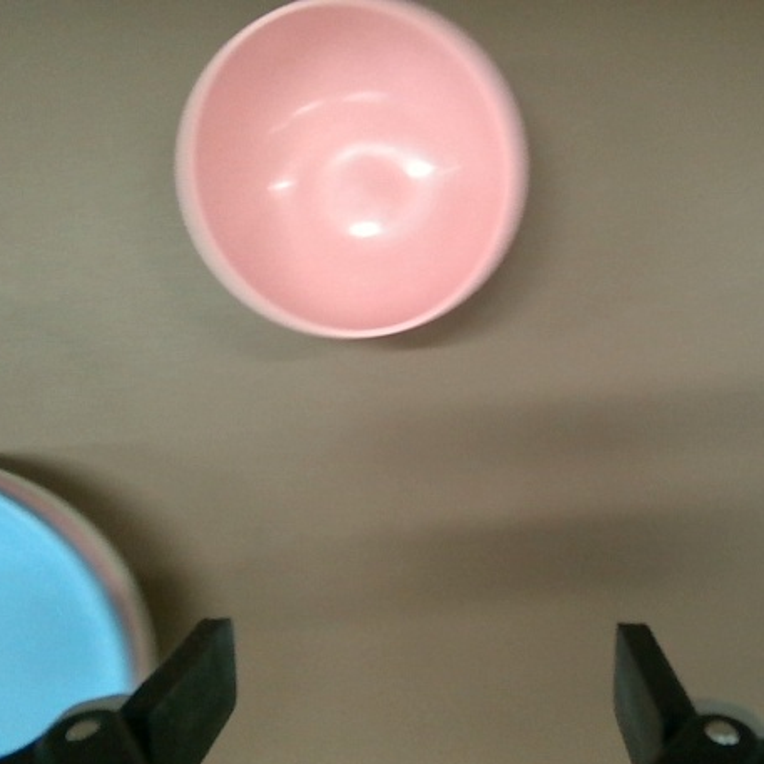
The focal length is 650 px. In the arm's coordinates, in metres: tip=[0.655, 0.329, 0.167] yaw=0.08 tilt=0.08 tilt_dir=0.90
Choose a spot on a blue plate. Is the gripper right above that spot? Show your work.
Blue plate: pixel (10, 627)
Spot straight below the gripper: (433, 501)
Offset right in the image ≈ -0.204 m
Offset up in the image ≈ -0.055 m
Image right, in the arm's axes = (cos(yaw), sin(yaw)) = (cos(0.08), sin(0.08)) = (0.997, 0.080)
Image up, in the arm's axes = (-sin(yaw), cos(yaw)) = (-0.080, 0.997)
Move = offset right × image right + offset up × image up = -0.204 × (0.997, 0.080) + (-0.055) × (-0.080, 0.997) = (-0.199, -0.071) m
Target = tip + move = (0.655, 0.329) + (-0.199, -0.071) = (0.456, 0.258) m
Length of the move = √((-0.199)² + (-0.071)²) = 0.211 m
Lined up (within 0.02 m)? 0.211 ≥ 0.02, so no
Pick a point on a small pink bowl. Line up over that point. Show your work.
Small pink bowl: pixel (353, 164)
Spot straight below the gripper: (433, 501)
Offset right in the image ≈ -0.035 m
Offset up in the image ≈ 0.163 m
Image right, in the arm's axes = (cos(yaw), sin(yaw)) = (cos(0.08), sin(0.08)) = (0.997, 0.080)
Image up, in the arm's axes = (-sin(yaw), cos(yaw)) = (-0.080, 0.997)
Move = offset right × image right + offset up × image up = -0.035 × (0.997, 0.080) + 0.163 × (-0.080, 0.997) = (-0.048, 0.160) m
Target = tip + move = (0.655, 0.329) + (-0.048, 0.160) = (0.607, 0.489) m
Length of the move = √((-0.048)² + 0.160²) = 0.167 m
Already lined up (within 0.02 m)? 0.167 ≥ 0.02, so no
